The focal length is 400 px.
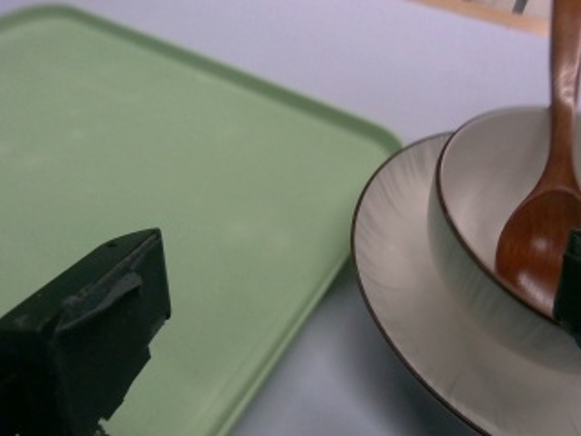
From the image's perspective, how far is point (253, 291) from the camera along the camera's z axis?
0.20 metres

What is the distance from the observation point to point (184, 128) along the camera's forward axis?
10.92 inches

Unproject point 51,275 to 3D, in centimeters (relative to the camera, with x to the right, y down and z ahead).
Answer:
(-11.7, 2.8, 20.5)

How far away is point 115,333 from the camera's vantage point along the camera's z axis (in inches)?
2.79

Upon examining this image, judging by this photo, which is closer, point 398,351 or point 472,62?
point 398,351

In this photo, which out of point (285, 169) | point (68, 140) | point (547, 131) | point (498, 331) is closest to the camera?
point (498, 331)

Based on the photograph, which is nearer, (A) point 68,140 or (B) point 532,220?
(B) point 532,220

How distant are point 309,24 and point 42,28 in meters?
0.24

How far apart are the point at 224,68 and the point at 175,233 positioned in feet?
0.51

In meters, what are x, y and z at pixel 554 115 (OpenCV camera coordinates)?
(0.119, -0.046, 0.166)

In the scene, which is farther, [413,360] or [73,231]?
[73,231]

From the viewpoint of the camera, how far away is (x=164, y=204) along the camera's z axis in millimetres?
234

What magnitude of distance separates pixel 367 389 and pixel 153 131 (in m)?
0.21

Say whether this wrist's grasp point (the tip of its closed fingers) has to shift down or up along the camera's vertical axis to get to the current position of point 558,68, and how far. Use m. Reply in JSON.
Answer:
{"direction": "up", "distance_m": 0.075}

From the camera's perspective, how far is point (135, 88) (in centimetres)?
31.0

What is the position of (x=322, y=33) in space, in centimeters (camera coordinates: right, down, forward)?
(3.1, -17.4, 37.1)

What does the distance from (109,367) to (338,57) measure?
1.078ft

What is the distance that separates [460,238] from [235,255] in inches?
4.72

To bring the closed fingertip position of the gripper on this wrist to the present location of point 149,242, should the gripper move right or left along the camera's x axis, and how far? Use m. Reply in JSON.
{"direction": "left", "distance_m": 0.047}

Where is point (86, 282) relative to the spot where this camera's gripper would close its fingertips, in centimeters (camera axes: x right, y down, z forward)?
(-5.2, 0.4, -4.3)

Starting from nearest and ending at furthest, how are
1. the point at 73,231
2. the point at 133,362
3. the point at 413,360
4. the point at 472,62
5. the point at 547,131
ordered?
the point at 133,362 < the point at 413,360 < the point at 547,131 < the point at 73,231 < the point at 472,62

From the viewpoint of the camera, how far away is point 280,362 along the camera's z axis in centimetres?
17.7

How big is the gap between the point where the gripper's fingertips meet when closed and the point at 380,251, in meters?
0.09

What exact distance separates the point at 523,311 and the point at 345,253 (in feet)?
0.34

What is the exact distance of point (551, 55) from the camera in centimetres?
17.4

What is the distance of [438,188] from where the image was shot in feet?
0.46

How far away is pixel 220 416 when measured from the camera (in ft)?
0.53
